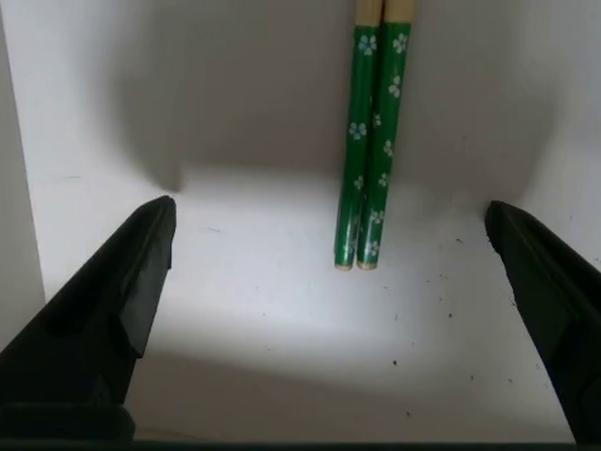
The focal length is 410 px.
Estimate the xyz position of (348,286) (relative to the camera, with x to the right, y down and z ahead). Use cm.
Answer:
(1.7, 2.2, 14.8)

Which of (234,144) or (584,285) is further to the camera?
(234,144)

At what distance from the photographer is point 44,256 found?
0.523ft

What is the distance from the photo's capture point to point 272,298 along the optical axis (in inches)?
6.08

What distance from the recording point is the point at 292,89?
0.399 feet

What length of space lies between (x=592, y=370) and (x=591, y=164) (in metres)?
0.068

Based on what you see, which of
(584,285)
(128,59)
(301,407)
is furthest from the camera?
(301,407)

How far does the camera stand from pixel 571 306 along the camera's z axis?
85 mm

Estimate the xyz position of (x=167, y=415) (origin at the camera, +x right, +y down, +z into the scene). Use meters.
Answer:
(-0.062, 0.088, 0.190)

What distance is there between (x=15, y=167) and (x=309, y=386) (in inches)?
5.43

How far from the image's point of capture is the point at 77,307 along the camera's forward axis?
0.081 meters

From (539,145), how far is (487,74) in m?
0.027

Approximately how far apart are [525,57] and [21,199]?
0.169 metres

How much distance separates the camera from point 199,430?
191 mm

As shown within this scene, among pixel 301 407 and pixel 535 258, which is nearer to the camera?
pixel 535 258

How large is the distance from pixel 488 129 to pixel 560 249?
4.2cm

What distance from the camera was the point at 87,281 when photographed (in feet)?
0.284

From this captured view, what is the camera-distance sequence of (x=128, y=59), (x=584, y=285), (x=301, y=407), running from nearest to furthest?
1. (x=584, y=285)
2. (x=128, y=59)
3. (x=301, y=407)

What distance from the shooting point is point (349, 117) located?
0.383 ft

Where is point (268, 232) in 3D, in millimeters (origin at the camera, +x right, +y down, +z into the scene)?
(-11, 2, 143)

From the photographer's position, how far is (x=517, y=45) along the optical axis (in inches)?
4.30

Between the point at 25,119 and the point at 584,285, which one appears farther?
the point at 25,119

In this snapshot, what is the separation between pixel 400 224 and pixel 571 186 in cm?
5.3
